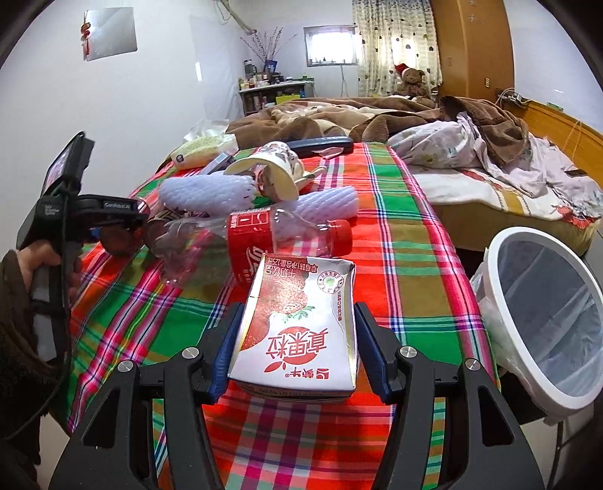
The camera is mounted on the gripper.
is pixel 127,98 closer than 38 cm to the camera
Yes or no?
no
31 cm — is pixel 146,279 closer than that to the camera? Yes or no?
yes
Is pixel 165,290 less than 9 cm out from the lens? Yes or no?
no
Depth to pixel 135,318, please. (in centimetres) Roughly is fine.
approx. 17 cm
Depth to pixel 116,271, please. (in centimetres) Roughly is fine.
approx. 22 cm
